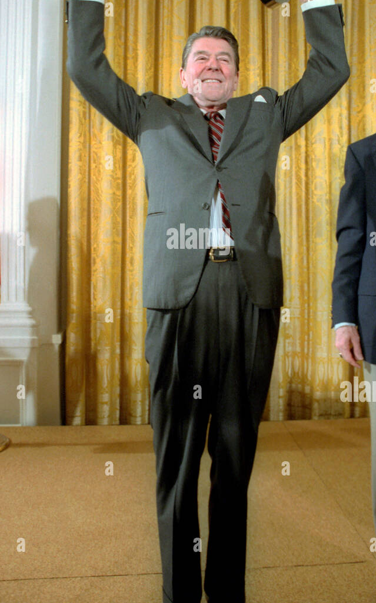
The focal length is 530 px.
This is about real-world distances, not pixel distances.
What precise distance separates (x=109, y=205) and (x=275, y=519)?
2.16 m

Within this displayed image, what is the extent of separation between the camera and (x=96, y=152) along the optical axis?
11.5 ft

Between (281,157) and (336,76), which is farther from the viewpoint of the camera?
(281,157)

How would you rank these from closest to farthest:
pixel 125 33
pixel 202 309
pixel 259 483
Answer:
pixel 202 309 < pixel 259 483 < pixel 125 33

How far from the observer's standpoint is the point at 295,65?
3537 mm

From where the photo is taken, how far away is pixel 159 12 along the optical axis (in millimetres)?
3471

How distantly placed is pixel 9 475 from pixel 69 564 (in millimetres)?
933

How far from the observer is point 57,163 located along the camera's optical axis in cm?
352

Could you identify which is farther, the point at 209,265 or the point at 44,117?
the point at 44,117

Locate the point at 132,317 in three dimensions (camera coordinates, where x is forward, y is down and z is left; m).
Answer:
(3.61, 0.11, 0.37)

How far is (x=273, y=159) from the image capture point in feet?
5.26

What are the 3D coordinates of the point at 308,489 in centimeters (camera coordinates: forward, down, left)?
(264, 92, -59)

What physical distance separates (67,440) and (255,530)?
1.48 m

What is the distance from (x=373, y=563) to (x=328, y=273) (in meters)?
2.03

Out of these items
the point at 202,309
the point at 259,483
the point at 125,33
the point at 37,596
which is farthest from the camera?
the point at 125,33

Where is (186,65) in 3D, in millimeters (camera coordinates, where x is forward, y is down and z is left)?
(1631, -748, 4)

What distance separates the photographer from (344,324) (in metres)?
1.75

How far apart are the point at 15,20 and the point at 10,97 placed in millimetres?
504

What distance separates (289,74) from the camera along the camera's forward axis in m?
3.54

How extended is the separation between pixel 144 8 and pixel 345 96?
1.48m

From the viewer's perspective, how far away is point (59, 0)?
11.1 feet

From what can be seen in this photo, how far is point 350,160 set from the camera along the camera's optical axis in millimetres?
1771

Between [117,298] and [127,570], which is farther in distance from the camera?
[117,298]
